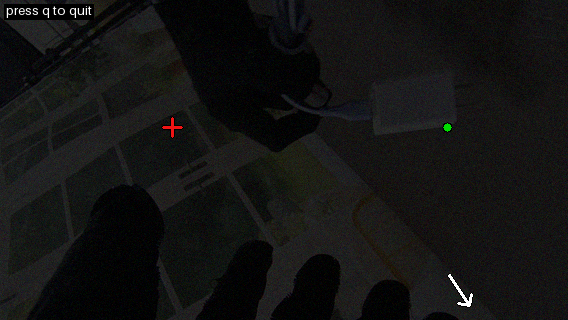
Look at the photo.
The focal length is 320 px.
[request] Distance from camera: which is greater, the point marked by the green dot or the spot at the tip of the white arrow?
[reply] Of the point marked by the green dot and the spot at the tip of the white arrow, the more remote from the camera is the spot at the tip of the white arrow.
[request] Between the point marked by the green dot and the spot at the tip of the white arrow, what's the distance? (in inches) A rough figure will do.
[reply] A string stretched from the point marked by the green dot to the spot at the tip of the white arrow would measure 13 inches.
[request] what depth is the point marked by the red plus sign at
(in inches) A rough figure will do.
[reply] The distance between the lens and the point marked by the red plus sign is 31 inches.
